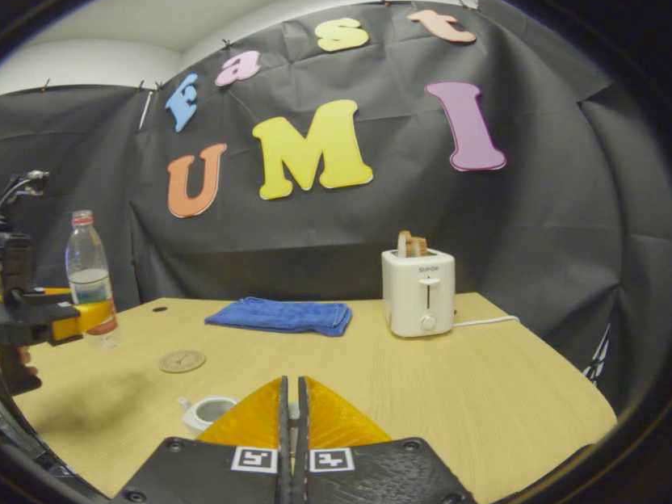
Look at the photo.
In this picture, how far from the camera is the point at column 247, row 207, in inches? Roughly is fine. Don't use digits.
Answer:
thirty-one inches
Give me the range from the camera to the point at column 291, row 251. [inches] Roughly is fine. Don't use digits.
Answer:
twenty-nine inches
For this photo, is the point at column 440, row 346 or the point at column 422, row 225 closer to the camera?
Answer:
the point at column 440, row 346
Report the depth value at the point at column 428, row 410. [inches] Roughly is fine. Don't use digits.
Answer:
nine inches
What's the distance to the point at column 314, row 119 from the camera position, in inches? Roughly is fine. Don't use digits.
Answer:
twenty-seven inches
